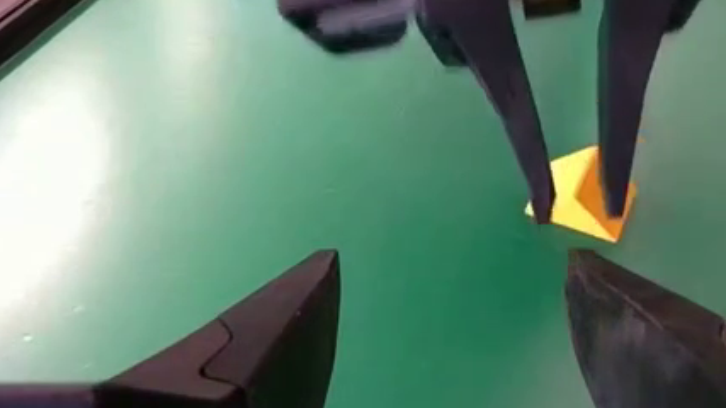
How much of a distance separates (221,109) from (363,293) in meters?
0.157

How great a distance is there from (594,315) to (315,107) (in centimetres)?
23.9

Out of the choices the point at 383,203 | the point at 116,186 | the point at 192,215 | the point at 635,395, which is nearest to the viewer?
the point at 635,395

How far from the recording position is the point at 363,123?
0.293 meters

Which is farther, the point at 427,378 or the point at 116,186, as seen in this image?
the point at 116,186

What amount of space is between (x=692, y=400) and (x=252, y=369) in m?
0.053

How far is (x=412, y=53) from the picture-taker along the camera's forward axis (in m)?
0.323

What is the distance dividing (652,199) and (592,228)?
3.2 centimetres

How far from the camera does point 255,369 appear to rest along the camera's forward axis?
0.208ft

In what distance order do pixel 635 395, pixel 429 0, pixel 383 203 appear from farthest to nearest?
pixel 383 203
pixel 429 0
pixel 635 395

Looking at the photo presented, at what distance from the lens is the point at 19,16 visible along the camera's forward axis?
42.7cm

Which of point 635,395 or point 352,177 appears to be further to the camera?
point 352,177

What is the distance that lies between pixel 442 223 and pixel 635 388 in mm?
163

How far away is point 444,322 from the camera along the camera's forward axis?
8.35 inches

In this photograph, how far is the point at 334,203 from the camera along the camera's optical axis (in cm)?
26.2

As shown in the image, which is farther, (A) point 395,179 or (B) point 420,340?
(A) point 395,179

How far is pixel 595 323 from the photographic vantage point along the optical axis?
0.297 ft

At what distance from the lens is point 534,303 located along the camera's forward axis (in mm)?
209

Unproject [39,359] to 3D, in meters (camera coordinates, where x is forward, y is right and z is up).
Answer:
(0.243, -0.134, -0.065)

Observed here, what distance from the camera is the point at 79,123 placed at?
347mm

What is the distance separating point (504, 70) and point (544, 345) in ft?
0.329

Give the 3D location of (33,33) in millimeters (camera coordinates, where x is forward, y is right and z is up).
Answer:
(432, -249, 130)

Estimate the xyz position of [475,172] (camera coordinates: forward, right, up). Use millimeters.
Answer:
(255, 53, 15)
